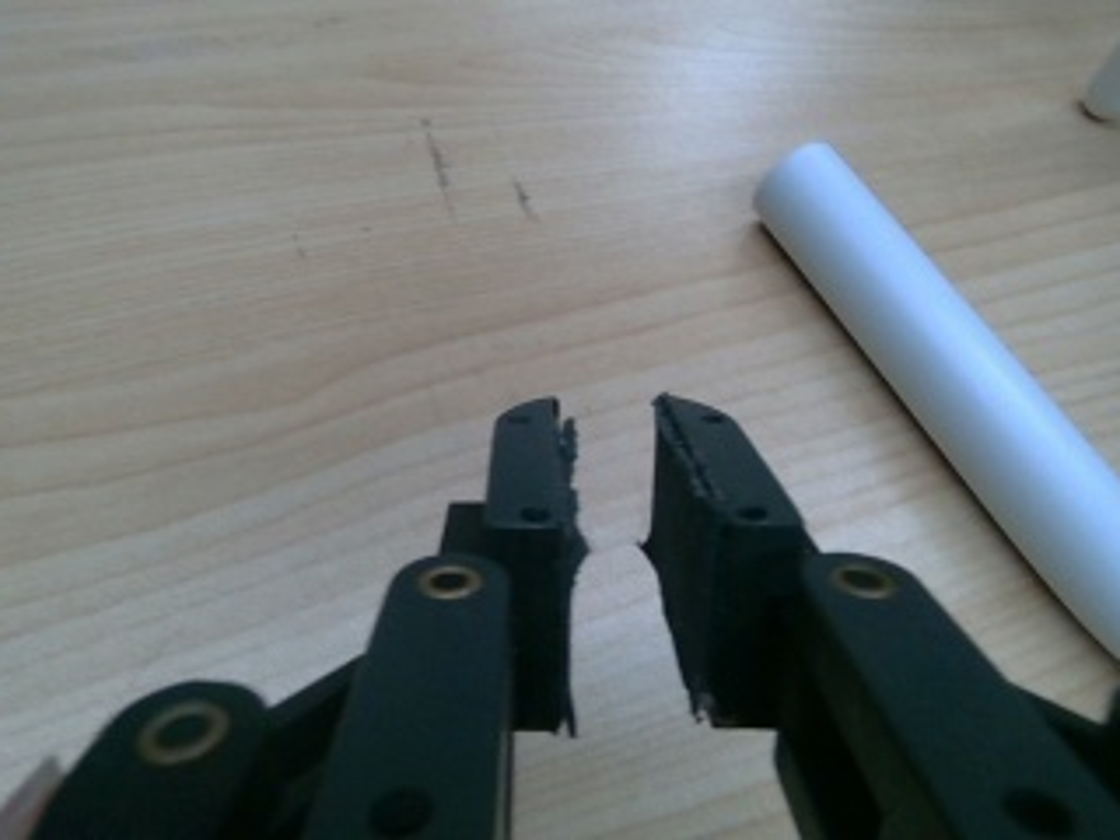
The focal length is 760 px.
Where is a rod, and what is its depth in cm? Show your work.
Location: (995, 421)
Edges: (968, 481), (1057, 407)
Span in the image = √((1057 - 968)² + (481 - 407)²) = 116 px
Actual span ≈ 2.5 cm
Distance = focal length · actual span / span in the image = 760 · 2.5 / 116 = 16.4 cm
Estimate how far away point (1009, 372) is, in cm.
17.1
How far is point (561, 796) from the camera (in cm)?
13.9
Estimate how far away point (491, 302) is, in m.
0.196
